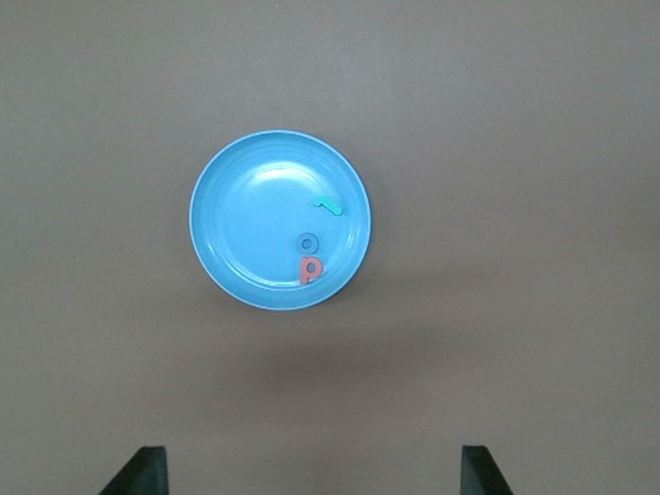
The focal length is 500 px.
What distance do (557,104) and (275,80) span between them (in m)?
0.314

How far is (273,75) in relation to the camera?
0.550 m

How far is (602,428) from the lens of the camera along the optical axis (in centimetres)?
60.6

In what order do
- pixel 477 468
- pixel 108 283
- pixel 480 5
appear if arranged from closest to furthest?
pixel 477 468, pixel 480 5, pixel 108 283

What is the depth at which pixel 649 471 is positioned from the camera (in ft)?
2.016

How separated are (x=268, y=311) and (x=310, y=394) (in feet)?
0.376

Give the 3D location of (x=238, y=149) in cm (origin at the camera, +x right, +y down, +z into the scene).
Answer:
(-9.8, -10.5, 54.7)

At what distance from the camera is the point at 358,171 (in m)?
0.564

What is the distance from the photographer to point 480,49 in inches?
21.44

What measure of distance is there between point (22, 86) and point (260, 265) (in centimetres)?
32.0

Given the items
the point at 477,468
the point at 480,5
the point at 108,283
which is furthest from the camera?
the point at 108,283

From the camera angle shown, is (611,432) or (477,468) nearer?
(477,468)

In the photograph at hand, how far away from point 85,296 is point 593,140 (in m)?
0.611

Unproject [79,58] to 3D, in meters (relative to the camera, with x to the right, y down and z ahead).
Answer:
(-0.269, -0.203, 0.549)

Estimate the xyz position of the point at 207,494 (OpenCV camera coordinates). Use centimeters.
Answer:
(-15.5, 31.3, 62.2)

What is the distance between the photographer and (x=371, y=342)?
59.2cm

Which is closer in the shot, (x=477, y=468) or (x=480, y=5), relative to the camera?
(x=477, y=468)

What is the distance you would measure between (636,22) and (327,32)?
0.338m

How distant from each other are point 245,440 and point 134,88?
1.409 ft

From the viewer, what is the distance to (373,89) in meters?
0.552

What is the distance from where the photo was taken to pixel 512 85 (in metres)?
0.550

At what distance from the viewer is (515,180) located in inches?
22.21

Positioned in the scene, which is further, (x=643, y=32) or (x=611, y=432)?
(x=611, y=432)
